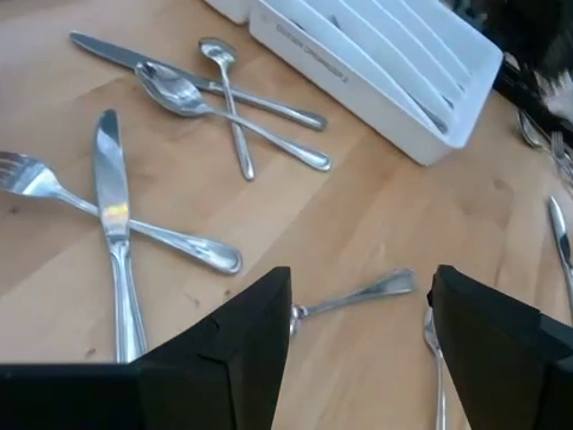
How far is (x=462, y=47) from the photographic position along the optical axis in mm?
558

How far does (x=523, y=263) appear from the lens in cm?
39.0

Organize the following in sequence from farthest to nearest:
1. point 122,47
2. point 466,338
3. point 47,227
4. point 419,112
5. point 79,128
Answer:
1. point 419,112
2. point 122,47
3. point 79,128
4. point 47,227
5. point 466,338

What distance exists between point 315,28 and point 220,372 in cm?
44.3

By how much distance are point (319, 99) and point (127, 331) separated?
0.972 ft

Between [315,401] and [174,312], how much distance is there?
4.21 inches

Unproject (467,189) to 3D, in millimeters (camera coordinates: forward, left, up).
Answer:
(425, -207, 29)

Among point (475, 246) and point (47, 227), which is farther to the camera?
point (475, 246)

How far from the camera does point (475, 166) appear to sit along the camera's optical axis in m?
0.46

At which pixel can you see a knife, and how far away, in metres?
(111, 227), 0.257 metres

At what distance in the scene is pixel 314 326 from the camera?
0.902 ft

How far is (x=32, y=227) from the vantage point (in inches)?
9.84

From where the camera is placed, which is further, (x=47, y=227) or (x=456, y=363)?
(x=47, y=227)

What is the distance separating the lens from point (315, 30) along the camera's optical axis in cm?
43.1

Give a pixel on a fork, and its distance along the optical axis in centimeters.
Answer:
(69,202), 25.8 centimeters

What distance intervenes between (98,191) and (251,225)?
0.11 metres

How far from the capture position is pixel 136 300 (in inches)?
9.57

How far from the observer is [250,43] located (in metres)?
0.43

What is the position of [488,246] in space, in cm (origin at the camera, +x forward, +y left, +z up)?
(38.4, -21.1, -3.3)
